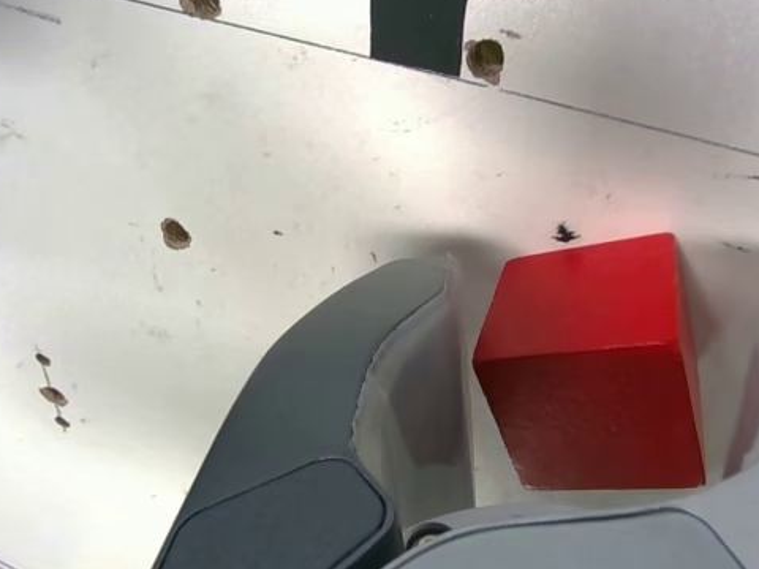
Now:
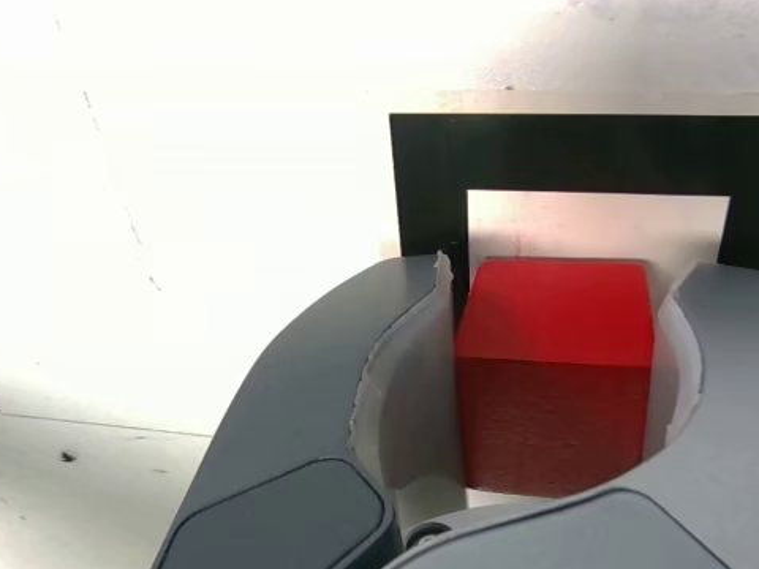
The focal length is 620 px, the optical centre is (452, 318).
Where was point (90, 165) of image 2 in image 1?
out of view
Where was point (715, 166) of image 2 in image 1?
out of view
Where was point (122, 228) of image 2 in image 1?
out of view
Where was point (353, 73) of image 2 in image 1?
out of view
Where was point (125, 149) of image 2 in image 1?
out of view
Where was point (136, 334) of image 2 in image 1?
out of view
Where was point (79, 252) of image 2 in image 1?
out of view
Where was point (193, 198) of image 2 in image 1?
out of view
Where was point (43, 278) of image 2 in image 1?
out of view
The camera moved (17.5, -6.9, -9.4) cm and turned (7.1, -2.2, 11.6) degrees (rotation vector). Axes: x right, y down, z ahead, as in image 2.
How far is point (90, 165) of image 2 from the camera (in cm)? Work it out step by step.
Same point in image 1: out of view, so can't triangulate
Depth ≈ 16.5 cm
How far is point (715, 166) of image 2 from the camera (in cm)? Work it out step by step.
Same point in image 1: out of view, so can't triangulate
Depth ≈ 13.8 cm
